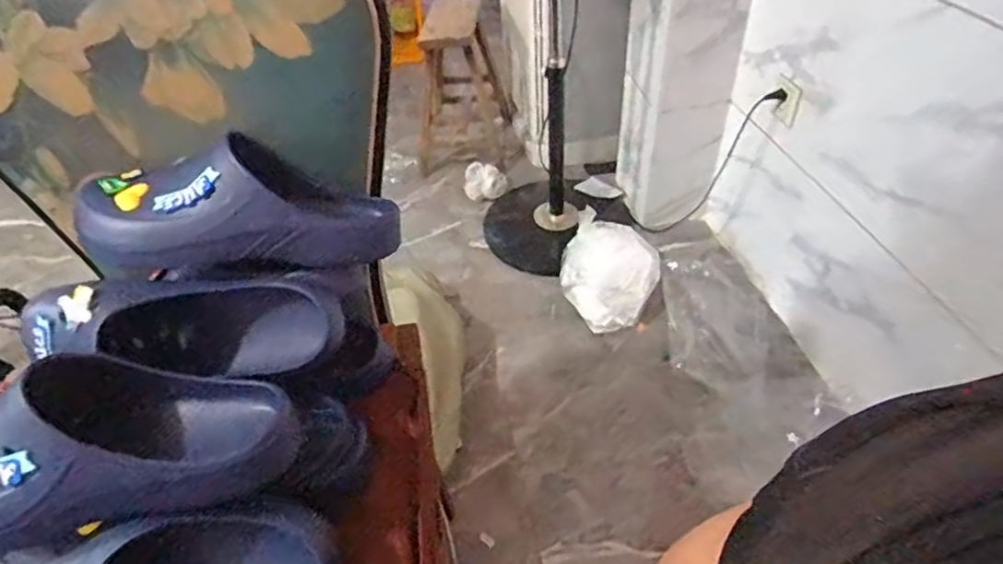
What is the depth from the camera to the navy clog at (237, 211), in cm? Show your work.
Edge pixels: (74, 215), (398, 206)
Actual size across the line of sight ≈ 30.9 cm
Size in the image = √((398 − 74)² + (215 − 206)²) = 324 px
Focal length ≈ 600 px
Depth = focal length × actual size / size in the image = 600 × 30.9 / 324 = 57.2 cm
